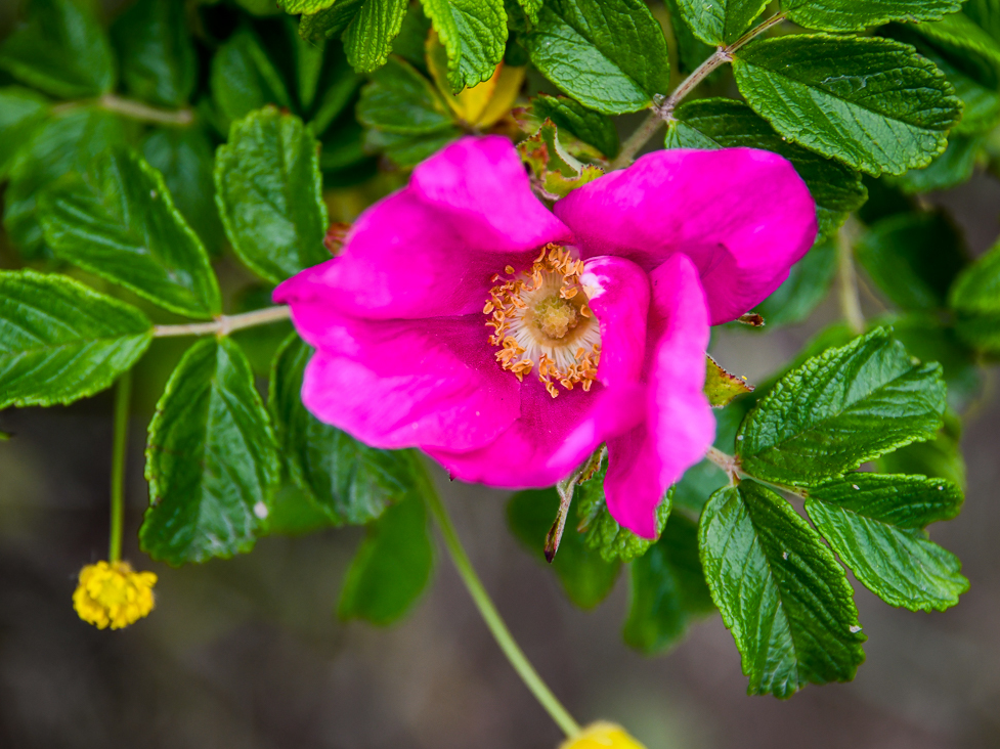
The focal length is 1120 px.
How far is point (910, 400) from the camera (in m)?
0.158
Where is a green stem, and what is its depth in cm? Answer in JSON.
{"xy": [489, 608], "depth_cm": 19.6}
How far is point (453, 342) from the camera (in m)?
0.161
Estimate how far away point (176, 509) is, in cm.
16.7
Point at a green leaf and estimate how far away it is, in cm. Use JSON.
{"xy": [208, 457], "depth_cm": 17.0}
